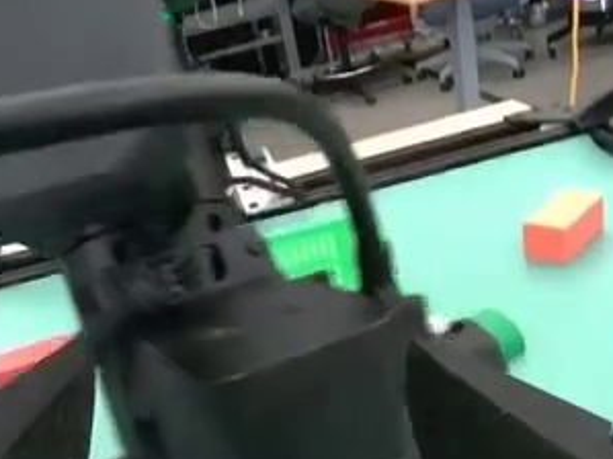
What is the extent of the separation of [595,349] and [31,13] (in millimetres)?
382

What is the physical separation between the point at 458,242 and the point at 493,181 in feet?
0.369

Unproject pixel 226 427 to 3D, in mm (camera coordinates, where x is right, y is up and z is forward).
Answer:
(-15, -37, 121)

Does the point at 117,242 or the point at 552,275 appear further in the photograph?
the point at 552,275

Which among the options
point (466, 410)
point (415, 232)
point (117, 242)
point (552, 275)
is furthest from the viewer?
point (415, 232)

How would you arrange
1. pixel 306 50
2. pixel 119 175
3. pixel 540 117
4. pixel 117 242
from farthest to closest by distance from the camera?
pixel 306 50, pixel 540 117, pixel 117 242, pixel 119 175

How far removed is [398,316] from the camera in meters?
0.139

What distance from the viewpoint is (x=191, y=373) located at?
0.125 metres

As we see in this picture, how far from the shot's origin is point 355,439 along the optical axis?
0.134 meters

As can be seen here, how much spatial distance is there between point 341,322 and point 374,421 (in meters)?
0.021

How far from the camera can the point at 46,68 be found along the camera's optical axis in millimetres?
106

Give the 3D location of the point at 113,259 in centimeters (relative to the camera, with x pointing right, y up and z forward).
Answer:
(-5.2, -0.8, 17.1)

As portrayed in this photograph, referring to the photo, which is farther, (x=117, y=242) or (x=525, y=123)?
(x=525, y=123)

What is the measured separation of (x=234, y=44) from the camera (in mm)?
4091

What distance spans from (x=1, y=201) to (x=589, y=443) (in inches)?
3.68

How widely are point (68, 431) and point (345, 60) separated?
4191 millimetres

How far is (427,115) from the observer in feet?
11.334

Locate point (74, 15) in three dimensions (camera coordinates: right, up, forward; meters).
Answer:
(-0.039, 0.036, 0.107)

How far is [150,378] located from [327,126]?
6.9 cm

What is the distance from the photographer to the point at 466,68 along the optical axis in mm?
2717

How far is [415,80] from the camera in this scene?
13.248ft

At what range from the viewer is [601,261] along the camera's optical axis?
491 millimetres
